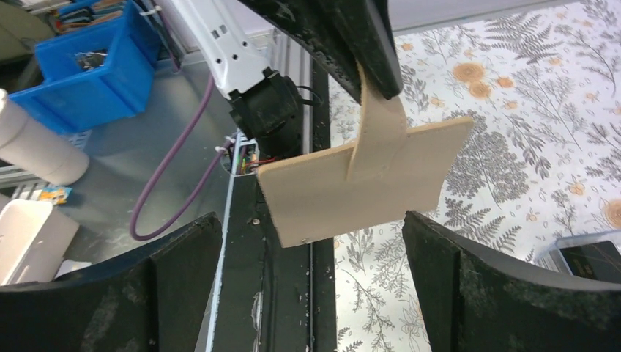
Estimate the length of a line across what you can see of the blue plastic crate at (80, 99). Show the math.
Physical size ≈ 19.1 cm
Edge pixels: (69, 34), (109, 121)
Size in the image = √((109 - 69)² + (121 - 34)²) = 96 px
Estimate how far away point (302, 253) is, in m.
0.42
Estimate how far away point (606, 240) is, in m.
0.31
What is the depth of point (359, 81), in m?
0.11
